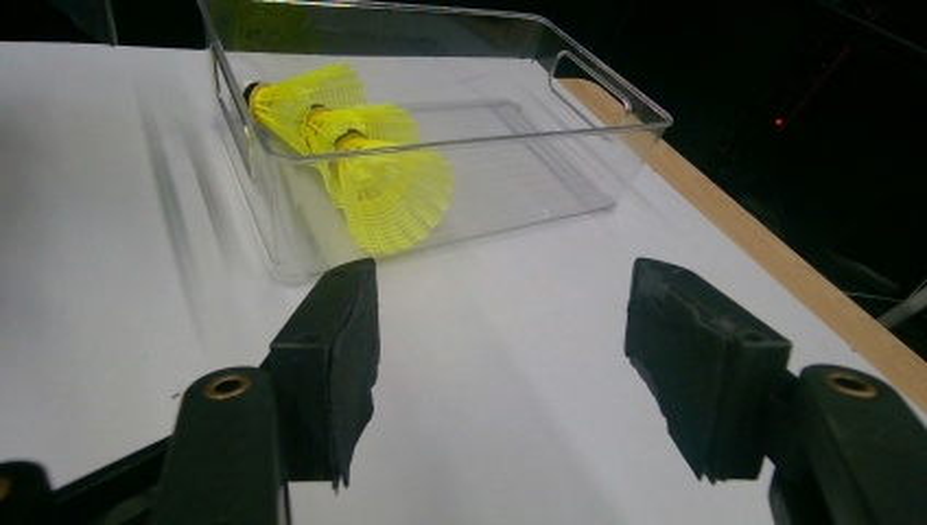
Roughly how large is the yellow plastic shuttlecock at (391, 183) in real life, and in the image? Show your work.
Actual size ≈ 8.2 cm
Opposite edges: (350, 108), (421, 238)
Size in pixels = √((421 − 350)² + (238 − 108)²) = 148 px
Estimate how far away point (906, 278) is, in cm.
129.5
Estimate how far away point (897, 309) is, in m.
1.298
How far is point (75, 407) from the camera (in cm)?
17.5
